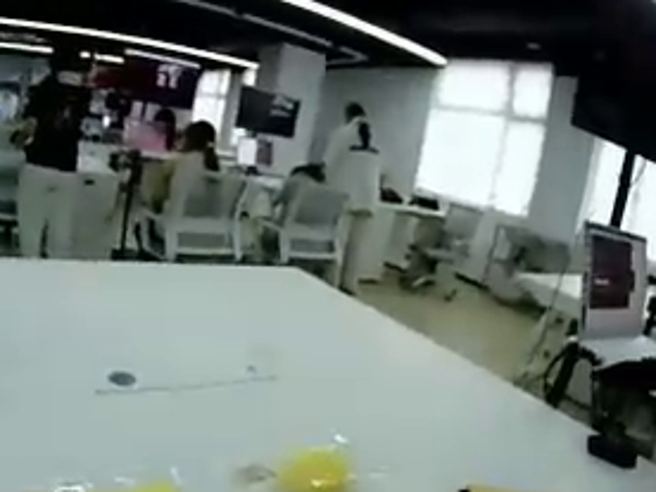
What's the camera's distance to the spot at (410,298)?
(A) 1.707 meters
(B) 2.820 meters
(C) 4.659 meters
C
The small round yellow block at (317,478) — depth?
(A) 0.486 meters
(B) 0.744 meters
(C) 1.139 meters
A
Say the depth of the spot at (619,10).
(A) 0.789 meters
(B) 1.465 meters
A
Please verify whether the lens is less than 10 meters from the spot at (552,60).
(A) No
(B) Yes
B
Judging by depth only, is the spot at (124,393) nearer to the viewer than the spot at (595,348)?
(A) No
(B) Yes
B
How far into the scene is the spot at (614,288), counting from the camera?
(A) 1.474 meters
(B) 2.160 meters
(C) 1.006 meters
(D) 0.687 meters
C
Report the point-to-point distance between the spot at (124,393) and the small round yellow block at (317,478).
(A) 0.297 meters
(B) 0.137 meters
A
